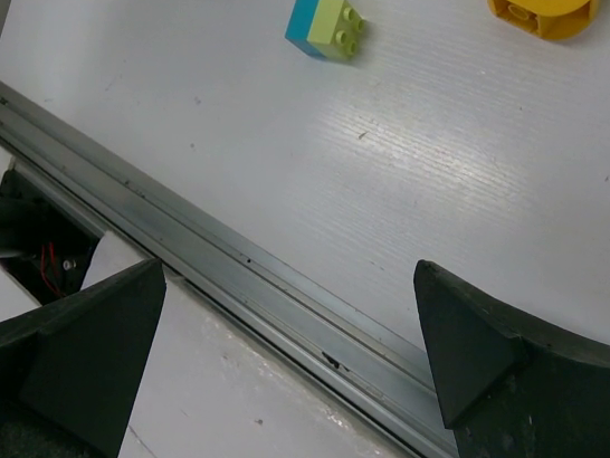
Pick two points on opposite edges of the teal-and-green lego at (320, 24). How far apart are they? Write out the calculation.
True size ≈ 5.1 cm
Edges: (291, 16), (361, 36)
Size in the image = √((361 − 291)² + (36 − 16)²) = 73 px
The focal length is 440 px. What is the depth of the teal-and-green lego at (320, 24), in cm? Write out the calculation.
Distance from the camera = focal length × true size ÷ size in the image = 440 × 5.1 ÷ 73 = 30.7 cm
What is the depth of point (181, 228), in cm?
38.9
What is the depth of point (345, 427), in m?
0.288
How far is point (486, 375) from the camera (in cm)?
9.0
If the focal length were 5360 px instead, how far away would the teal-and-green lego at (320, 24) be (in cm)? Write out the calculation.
Distance from the camera = focal length × true size ÷ size in the image = 5360 × 5.1 ÷ 73 = 374.5 cm
